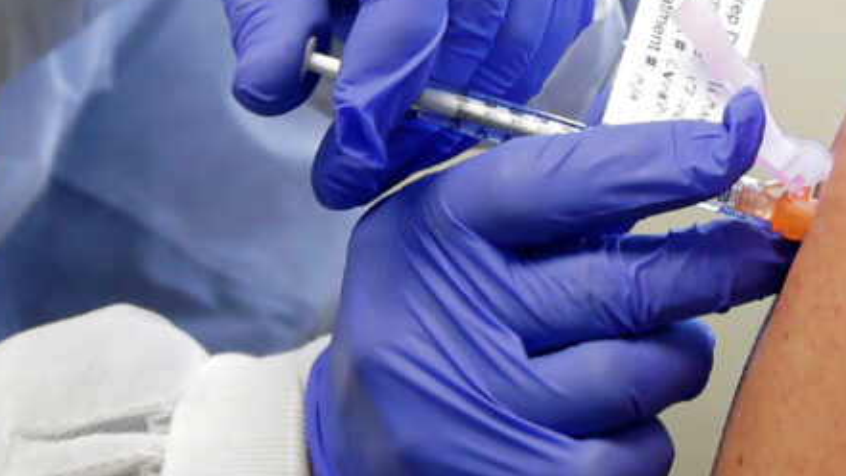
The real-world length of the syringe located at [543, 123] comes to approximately 13.3 centimetres.
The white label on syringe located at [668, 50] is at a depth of 34.5 centimetres.
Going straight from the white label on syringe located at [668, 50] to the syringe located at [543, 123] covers 4.5 centimetres.
